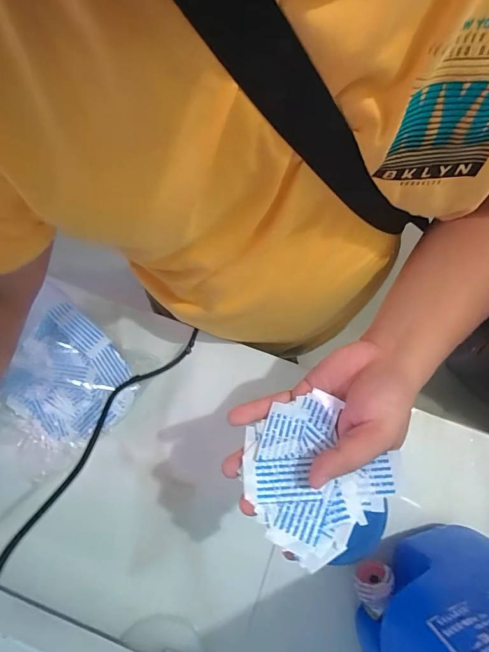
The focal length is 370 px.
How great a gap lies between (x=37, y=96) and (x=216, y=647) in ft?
1.679

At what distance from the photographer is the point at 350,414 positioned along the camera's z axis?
10.82 inches

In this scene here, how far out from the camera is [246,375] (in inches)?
18.92

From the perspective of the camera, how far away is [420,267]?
0.331 m

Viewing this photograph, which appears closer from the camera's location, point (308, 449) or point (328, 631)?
point (308, 449)

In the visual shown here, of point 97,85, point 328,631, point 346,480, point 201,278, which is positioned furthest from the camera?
point 328,631

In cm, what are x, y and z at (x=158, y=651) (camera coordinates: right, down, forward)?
(-9.1, 34.3, 39.3)

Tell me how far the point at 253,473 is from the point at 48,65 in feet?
0.912

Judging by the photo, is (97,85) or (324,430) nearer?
(97,85)

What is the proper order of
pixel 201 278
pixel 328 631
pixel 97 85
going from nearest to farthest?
pixel 97 85 < pixel 201 278 < pixel 328 631

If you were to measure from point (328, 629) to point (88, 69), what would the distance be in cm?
53.6

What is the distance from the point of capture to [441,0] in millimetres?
167

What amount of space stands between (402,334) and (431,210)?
9.8cm

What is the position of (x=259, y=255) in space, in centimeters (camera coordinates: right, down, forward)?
(1.3, -6.1, 32.5)

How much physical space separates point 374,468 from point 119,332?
1.130 feet

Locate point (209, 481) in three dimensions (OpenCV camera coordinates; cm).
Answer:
(-4.2, 18.6, 44.7)

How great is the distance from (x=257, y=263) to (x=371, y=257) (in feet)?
0.362

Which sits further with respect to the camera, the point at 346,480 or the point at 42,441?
the point at 42,441

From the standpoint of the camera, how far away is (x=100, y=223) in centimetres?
25.8

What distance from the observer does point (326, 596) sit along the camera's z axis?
412 millimetres

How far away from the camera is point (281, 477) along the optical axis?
0.928ft

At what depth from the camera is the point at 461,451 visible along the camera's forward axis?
1.550 ft

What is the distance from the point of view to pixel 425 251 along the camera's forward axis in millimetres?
338
